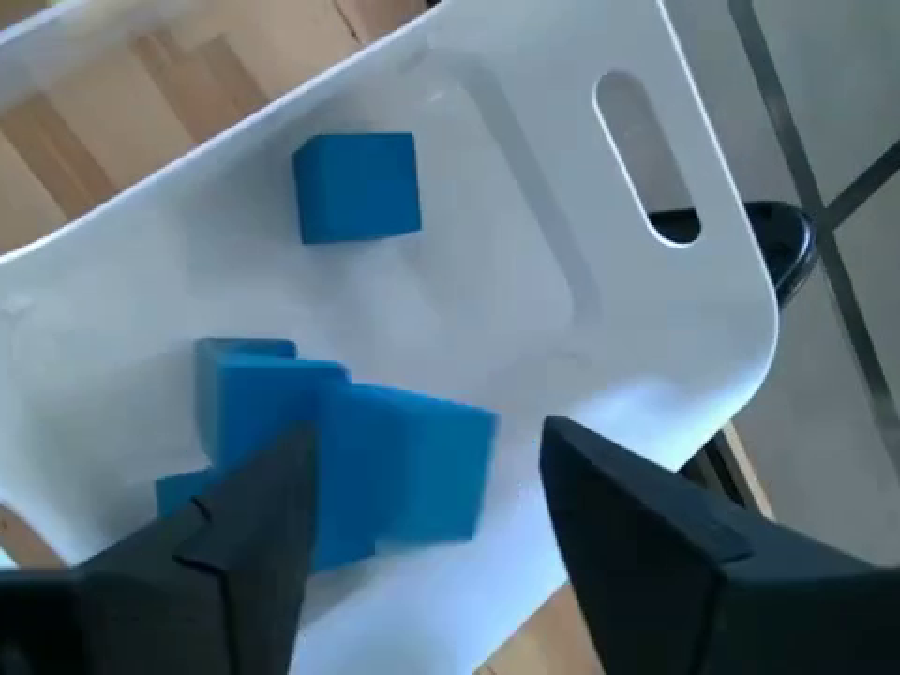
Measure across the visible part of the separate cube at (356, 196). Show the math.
True size ≈ 3.0 cm
Edge pixels: (351, 134), (360, 240)
Apparent size = sqrt((360 - 351)^2 + (240 - 134)^2) = 106 px
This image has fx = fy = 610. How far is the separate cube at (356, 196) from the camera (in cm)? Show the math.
Distance from the camera = focal length * true size / apparent size = 610 * 3.0 / 106 = 17.3 cm
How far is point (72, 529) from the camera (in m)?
0.184
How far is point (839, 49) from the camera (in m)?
1.557
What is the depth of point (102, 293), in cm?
18.2
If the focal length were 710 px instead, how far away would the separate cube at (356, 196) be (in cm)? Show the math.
Distance from the camera = focal length * true size / apparent size = 710 * 3.0 / 106 = 20.1 cm
